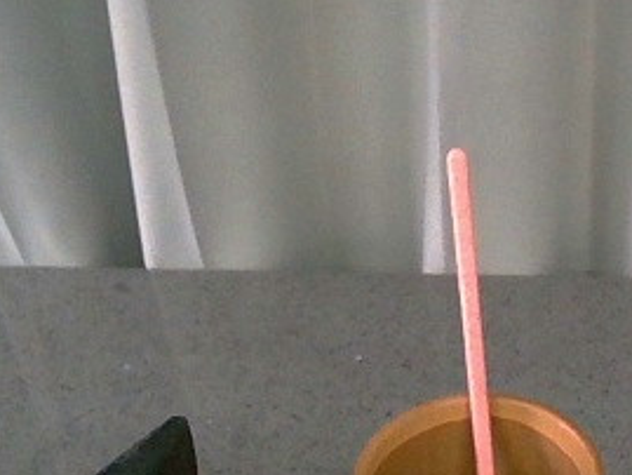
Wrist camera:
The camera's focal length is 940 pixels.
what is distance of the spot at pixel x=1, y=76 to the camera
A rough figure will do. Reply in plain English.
In camera coordinates, the spot at pixel x=1, y=76 has a depth of 641 millimetres.

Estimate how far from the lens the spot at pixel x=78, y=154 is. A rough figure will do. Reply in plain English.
The camera depth at the spot at pixel x=78, y=154 is 687 millimetres.

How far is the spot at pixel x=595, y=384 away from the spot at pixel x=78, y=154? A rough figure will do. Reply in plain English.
The spot at pixel x=78, y=154 lies at a distance from the spot at pixel x=595, y=384 of about 388 millimetres.

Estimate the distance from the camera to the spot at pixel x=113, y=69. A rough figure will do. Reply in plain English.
Relative to the camera, the spot at pixel x=113, y=69 sits at a depth of 669 millimetres.

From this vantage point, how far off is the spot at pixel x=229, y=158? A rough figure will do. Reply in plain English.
The camera depth at the spot at pixel x=229, y=158 is 647 millimetres.

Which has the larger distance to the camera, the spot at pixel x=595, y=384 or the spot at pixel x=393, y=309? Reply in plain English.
For the spot at pixel x=595, y=384 versus the spot at pixel x=393, y=309, the deeper object is the spot at pixel x=393, y=309.

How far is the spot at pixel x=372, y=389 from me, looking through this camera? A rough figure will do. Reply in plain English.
From where the picture was taken, the spot at pixel x=372, y=389 is about 557 millimetres away.

